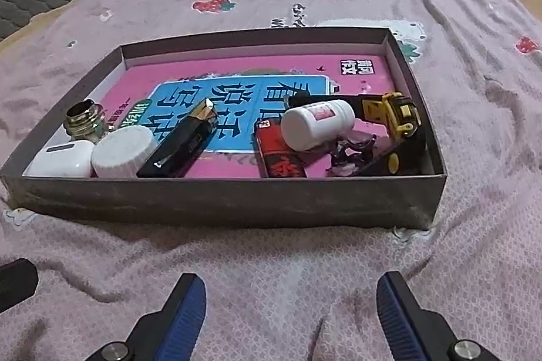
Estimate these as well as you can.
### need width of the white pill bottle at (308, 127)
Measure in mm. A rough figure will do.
26

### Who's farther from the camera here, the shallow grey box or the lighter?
lighter

